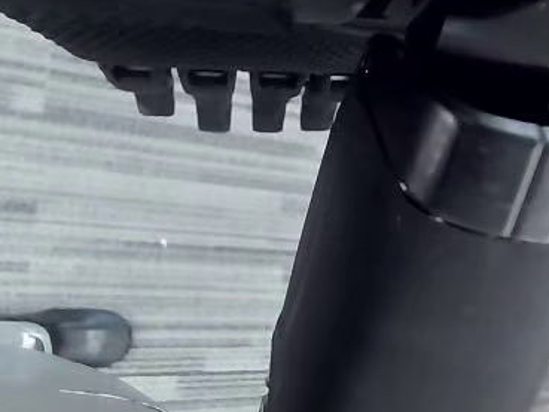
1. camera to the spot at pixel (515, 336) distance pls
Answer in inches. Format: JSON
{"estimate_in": 2.0}
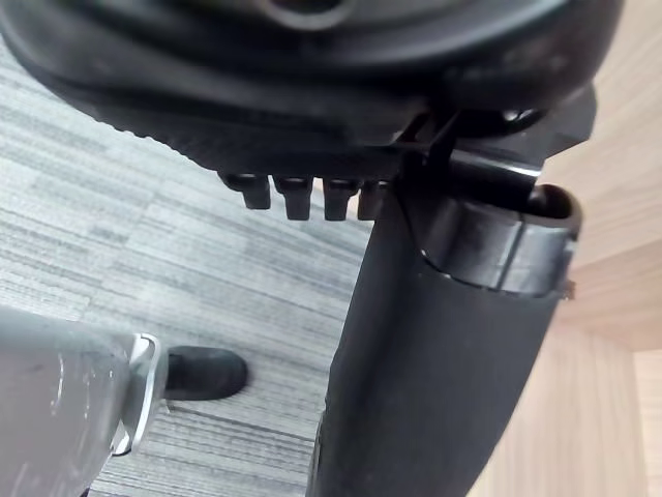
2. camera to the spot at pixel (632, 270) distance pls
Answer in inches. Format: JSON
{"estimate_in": 16.3}
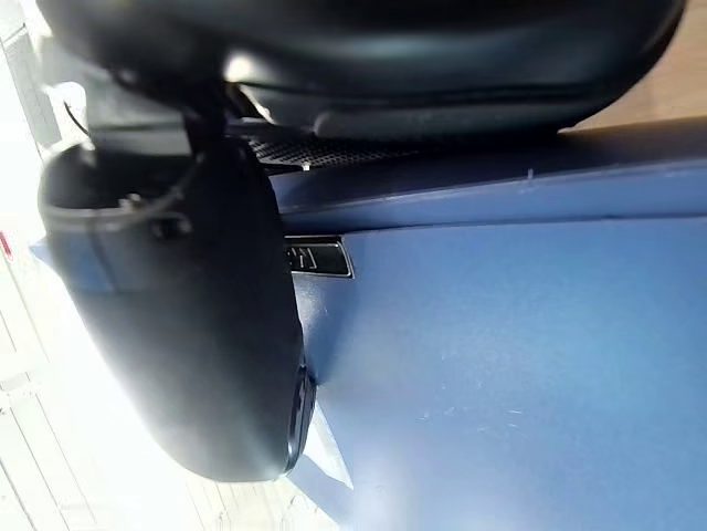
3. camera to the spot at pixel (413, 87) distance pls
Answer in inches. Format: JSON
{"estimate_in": 2.1}
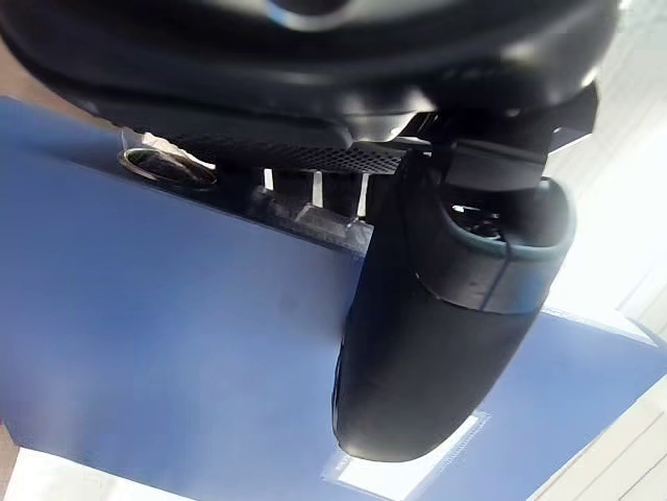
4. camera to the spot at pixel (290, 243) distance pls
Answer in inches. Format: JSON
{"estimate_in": 3.9}
